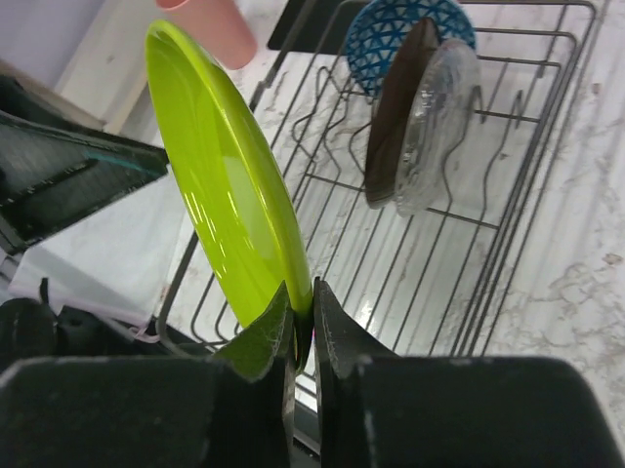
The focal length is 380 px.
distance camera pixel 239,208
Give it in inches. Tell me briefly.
The range from the camera to pixel 239,208 is 8 inches.

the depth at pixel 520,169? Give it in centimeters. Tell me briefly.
Seen from the camera, pixel 520,169 lies at a depth of 36 centimeters.

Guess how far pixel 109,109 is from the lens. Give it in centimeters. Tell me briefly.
The range from the camera to pixel 109,109 is 55 centimeters.

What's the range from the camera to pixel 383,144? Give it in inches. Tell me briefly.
Pixel 383,144 lies at roughly 11 inches from the camera.

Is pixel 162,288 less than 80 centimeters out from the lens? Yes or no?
yes

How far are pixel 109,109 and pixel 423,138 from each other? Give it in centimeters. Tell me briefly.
The actual distance between pixel 109,109 and pixel 423,138 is close to 48 centimeters.

